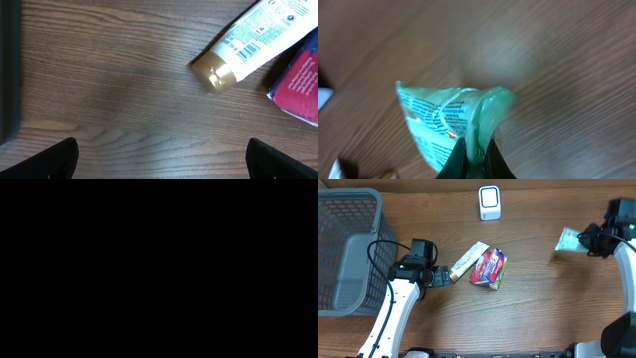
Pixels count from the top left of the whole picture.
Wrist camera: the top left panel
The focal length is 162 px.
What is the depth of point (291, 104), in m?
0.175
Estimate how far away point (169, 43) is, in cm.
21.1
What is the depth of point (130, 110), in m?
0.227
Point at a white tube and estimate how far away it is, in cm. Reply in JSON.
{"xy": [248, 41], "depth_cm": 17.0}
